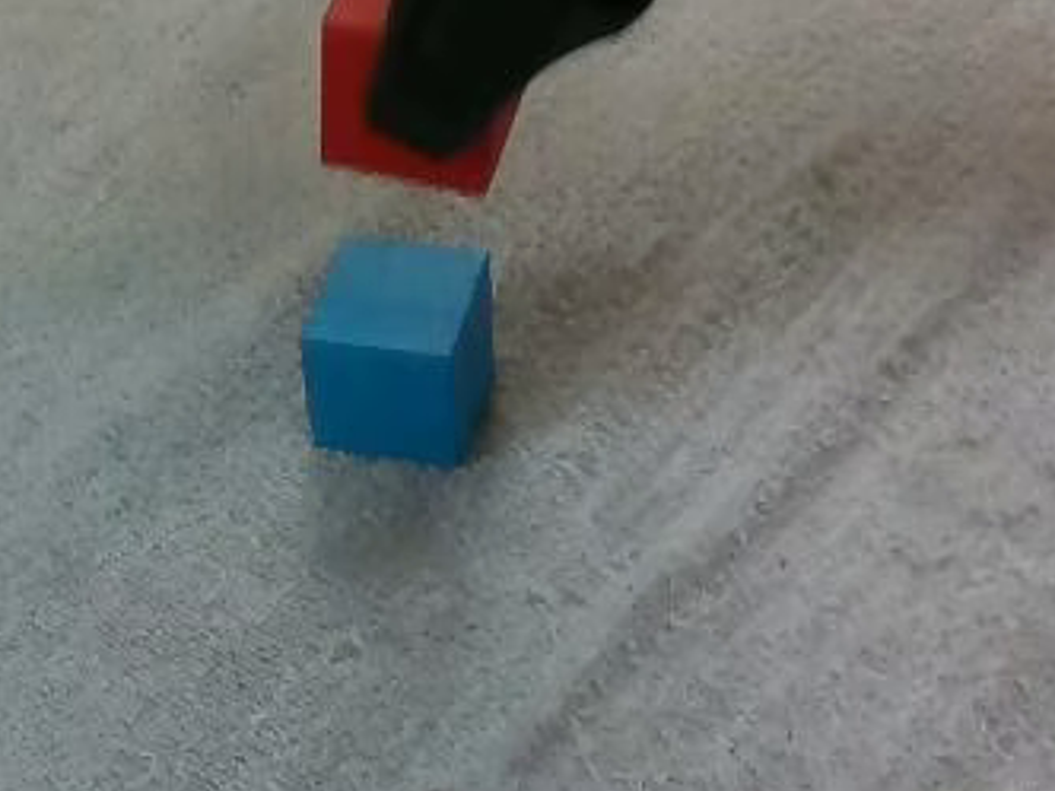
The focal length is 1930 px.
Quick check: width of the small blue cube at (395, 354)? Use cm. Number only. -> 5.1
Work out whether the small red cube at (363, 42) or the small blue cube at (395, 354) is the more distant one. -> small blue cube
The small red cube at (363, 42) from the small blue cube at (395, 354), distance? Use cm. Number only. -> 9.0
